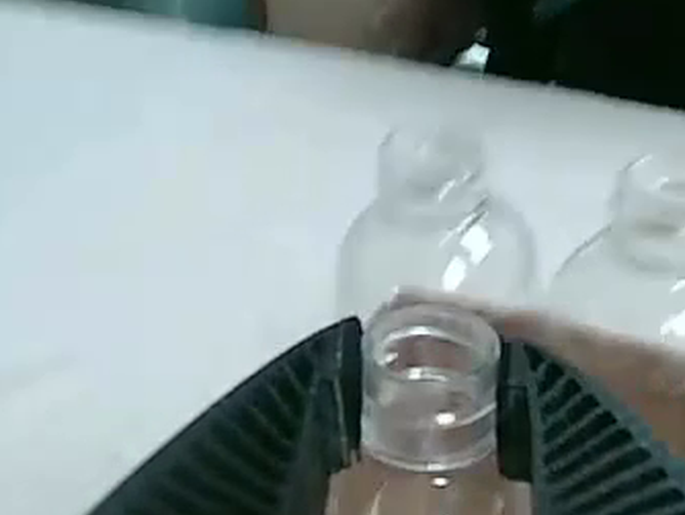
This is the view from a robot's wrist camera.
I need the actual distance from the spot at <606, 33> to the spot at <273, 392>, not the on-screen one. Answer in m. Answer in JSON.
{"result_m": 0.501}

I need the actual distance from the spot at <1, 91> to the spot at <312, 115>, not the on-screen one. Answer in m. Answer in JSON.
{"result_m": 0.167}

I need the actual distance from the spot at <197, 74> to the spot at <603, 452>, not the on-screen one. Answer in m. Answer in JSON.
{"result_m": 0.425}

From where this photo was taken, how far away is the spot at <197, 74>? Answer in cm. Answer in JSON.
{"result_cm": 49.9}

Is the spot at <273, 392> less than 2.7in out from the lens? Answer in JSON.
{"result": false}

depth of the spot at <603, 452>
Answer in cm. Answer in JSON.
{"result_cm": 10.6}

